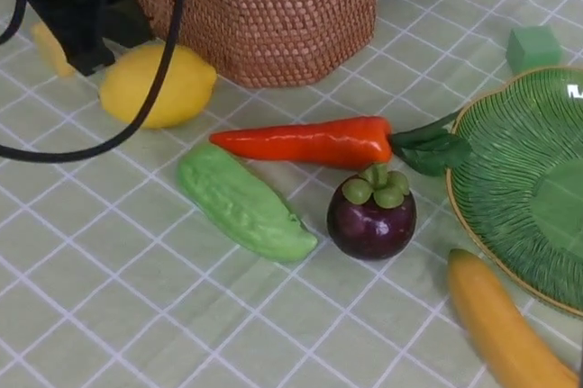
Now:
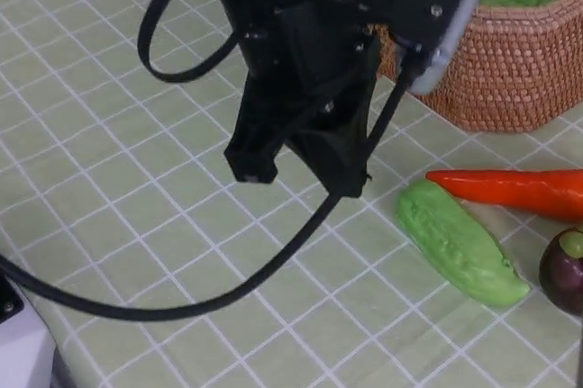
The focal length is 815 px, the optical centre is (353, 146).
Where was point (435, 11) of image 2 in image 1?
moved
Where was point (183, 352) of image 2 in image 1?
out of view
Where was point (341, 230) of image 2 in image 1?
[123, 205]
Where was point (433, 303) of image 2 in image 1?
[225, 268]
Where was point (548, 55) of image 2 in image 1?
[319, 5]
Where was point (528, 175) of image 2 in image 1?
[310, 128]
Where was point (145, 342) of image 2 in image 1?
out of view
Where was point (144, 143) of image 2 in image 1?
out of view
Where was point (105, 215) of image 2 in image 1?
out of view
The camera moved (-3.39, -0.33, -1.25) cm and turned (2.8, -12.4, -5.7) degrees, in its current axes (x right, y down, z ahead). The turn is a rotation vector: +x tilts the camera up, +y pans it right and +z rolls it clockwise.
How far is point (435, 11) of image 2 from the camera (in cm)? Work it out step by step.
Match in image 1: it moved, so can't triangulate
Depth by eye ≈ 39.3 cm
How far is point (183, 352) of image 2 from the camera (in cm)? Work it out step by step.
Match in image 1: out of view, so can't triangulate
Depth by eye ≈ 58.0 cm
